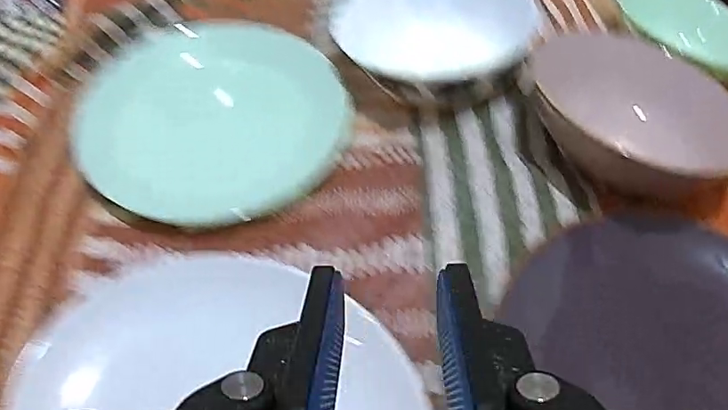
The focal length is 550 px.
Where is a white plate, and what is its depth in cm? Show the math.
Pixel: (425, 23)
Opposite edges: (330, 21), (540, 21)
Span in pixels = 540 - 330 = 210 px
Physical span ~ 14.5 cm
Distance = focal length * physical span / span in pixels = 550 * 14.5 / 210 = 38.0 cm
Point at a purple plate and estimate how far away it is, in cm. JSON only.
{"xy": [658, 313], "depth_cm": 25.1}
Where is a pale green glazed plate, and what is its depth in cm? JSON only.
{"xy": [213, 124], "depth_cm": 34.6}
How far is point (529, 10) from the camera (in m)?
0.368
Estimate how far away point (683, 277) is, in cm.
26.4
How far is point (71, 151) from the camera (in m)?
0.317
